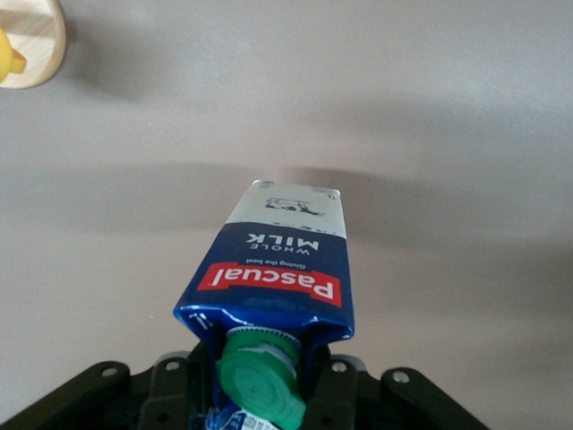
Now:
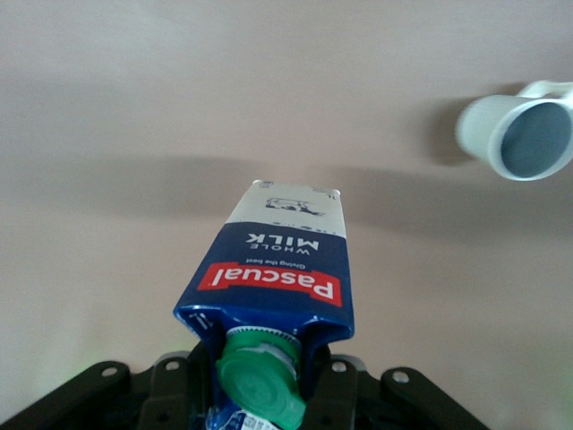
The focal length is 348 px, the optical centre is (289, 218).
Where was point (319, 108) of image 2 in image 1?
[525, 232]
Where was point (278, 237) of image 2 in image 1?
moved
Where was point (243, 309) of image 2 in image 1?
moved
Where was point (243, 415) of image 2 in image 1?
moved
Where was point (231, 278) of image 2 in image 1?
moved
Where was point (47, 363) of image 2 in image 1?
out of view
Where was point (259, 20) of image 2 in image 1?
[480, 155]
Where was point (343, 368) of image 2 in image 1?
on the gripper
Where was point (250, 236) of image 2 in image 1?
moved
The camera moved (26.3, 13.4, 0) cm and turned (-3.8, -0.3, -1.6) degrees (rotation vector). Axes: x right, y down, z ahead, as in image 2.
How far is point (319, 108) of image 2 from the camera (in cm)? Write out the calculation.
In image 1: (525, 232)
Lens distortion: small
Corrected for the turn = (525, 232) rotated by (3.8, 0.3, 1.6) degrees = (527, 216)
Parallax in x = 527 − 319 = 208 px
Pixels from centre = 527 − 289 = 238 px
Depth = (focal length × move right − pixels from centre × move ahead) / parallax = (348 × 26.3 − 238 × 0) / 208 = (9152.4 − 0) / 208 = 9152.4 / 208 = 44.0 cm
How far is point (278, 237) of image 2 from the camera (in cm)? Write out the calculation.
In image 1: it moved, so can't triangulate
Estimated depth ≈ 16.3 cm
